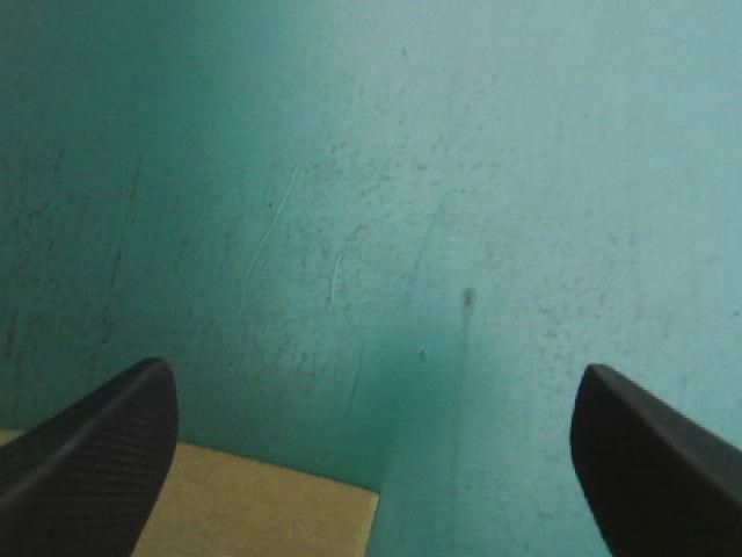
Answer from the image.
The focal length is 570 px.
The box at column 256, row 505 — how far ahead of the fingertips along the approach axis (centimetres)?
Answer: 12.3 centimetres.
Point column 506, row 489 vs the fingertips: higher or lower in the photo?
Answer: Lower.
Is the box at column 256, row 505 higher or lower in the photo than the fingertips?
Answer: Lower.
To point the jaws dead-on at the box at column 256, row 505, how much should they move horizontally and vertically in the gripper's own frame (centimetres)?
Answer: Left 5.9 centimetres, down 14.9 centimetres.
